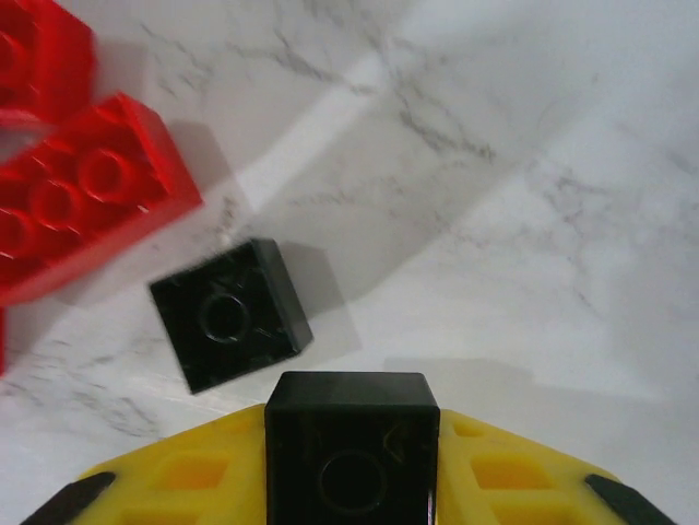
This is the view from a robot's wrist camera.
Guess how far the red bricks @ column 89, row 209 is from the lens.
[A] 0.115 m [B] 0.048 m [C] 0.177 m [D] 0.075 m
[A]
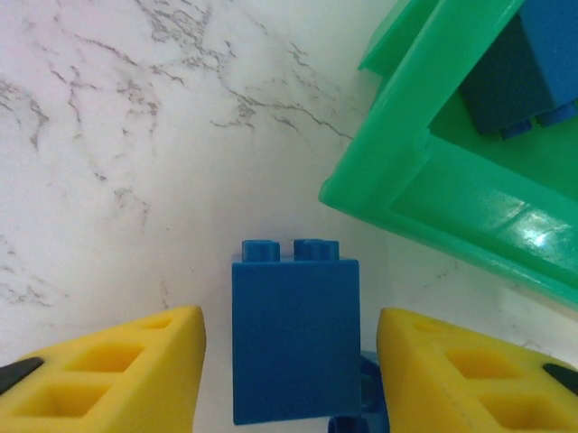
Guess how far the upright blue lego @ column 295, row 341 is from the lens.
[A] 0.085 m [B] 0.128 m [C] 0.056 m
[A]
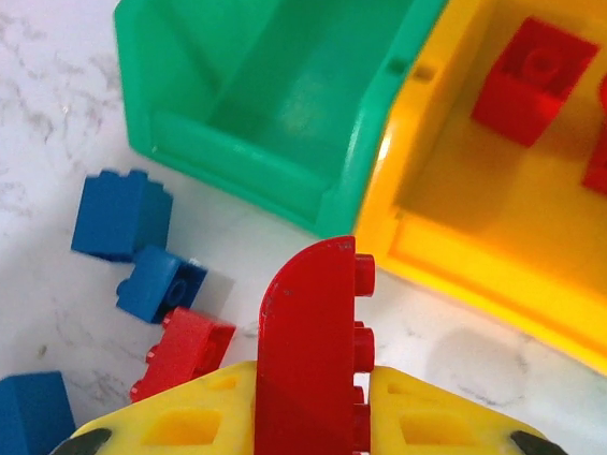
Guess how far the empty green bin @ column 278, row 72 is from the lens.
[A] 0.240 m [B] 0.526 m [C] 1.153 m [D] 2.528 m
[A]
